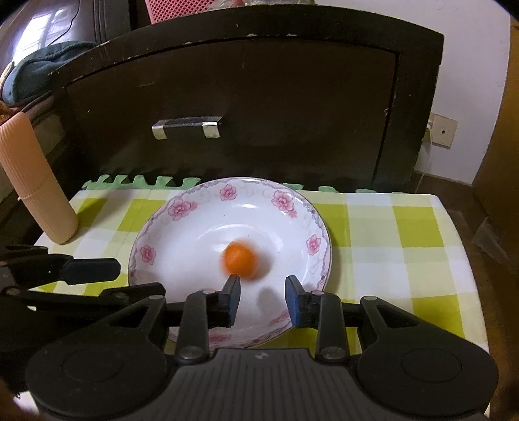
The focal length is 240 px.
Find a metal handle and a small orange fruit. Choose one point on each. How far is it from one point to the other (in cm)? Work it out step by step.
Metal handle: at (161, 127), depth ≈ 25.7 cm
Small orange fruit: at (238, 257), depth ≈ 20.2 cm
Offset in the image plane ≈ 17.7 cm
Depth offset = 25.7 − 20.2 = 5.5 cm
Distance = √(offset in the image plane² + depth offset²) = √(17.7² + 5.5²) = 18.5 cm
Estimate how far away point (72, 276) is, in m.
0.130
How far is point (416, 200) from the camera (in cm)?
25.0
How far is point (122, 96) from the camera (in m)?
0.248
